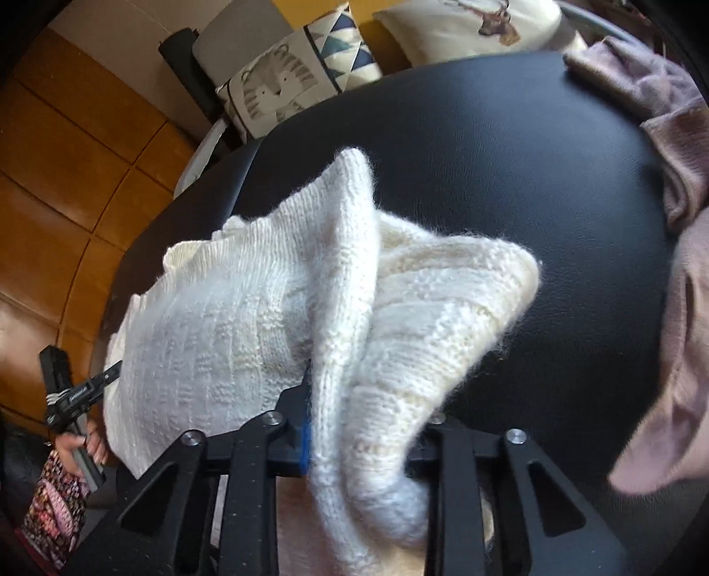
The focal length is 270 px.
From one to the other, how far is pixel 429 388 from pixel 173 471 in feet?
0.265

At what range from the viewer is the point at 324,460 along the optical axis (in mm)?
74

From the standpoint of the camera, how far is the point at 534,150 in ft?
0.438

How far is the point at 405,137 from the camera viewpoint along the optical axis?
0.198 meters

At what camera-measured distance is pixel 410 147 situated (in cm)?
19.0

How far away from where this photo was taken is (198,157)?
0.664 m

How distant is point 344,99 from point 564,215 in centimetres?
30.1

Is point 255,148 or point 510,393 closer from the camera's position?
point 510,393

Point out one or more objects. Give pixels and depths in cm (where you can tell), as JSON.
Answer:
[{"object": "cream knit sweater", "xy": [275, 310], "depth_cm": 13.4}, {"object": "black bench", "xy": [510, 155], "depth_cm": 14.2}, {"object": "pink garment", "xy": [683, 177]}]

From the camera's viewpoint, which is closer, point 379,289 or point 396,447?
point 396,447

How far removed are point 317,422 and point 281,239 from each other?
0.117 m

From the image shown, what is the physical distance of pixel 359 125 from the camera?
0.239 meters

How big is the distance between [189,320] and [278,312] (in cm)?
9.2

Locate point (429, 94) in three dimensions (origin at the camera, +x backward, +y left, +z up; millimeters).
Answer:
(-209, -80, 199)

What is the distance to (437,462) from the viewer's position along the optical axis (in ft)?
0.211

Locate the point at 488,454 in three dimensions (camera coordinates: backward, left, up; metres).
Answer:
(-0.063, -0.042, -0.048)

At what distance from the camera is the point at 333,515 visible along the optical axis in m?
0.067

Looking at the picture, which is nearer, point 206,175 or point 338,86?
point 206,175
